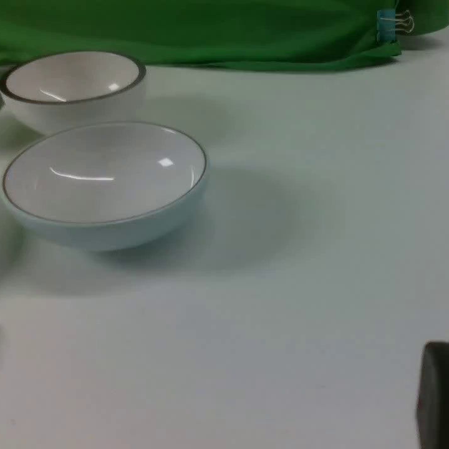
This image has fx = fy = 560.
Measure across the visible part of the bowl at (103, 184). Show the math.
Real span ≈ 12.4 cm
Opposite edges: (2, 194), (206, 180)
Span in pixels = √((206 - 2)² + (194 - 180)²) = 204 px
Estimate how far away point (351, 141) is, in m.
0.490
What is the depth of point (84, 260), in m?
0.360
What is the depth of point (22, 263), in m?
0.356
